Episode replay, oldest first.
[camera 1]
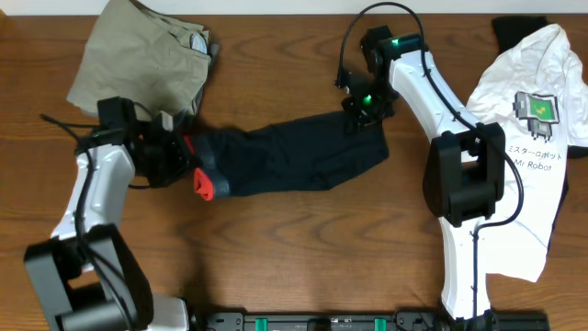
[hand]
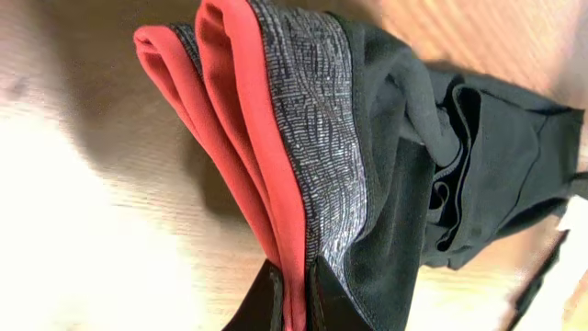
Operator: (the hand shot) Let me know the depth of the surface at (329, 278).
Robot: 3.1 inches
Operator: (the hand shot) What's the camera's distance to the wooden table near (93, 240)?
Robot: 5.4 inches
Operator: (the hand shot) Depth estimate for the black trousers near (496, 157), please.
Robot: 11.5 inches
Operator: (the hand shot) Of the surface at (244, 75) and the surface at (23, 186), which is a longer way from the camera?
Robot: the surface at (23, 186)
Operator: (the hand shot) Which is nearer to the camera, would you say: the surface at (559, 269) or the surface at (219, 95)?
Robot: the surface at (219, 95)
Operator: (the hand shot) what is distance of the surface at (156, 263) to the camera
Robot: 6.2 inches
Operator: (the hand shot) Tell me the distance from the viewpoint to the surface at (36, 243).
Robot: 5.0 inches
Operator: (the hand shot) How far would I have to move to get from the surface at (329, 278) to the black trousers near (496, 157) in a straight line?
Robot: 11.3 inches
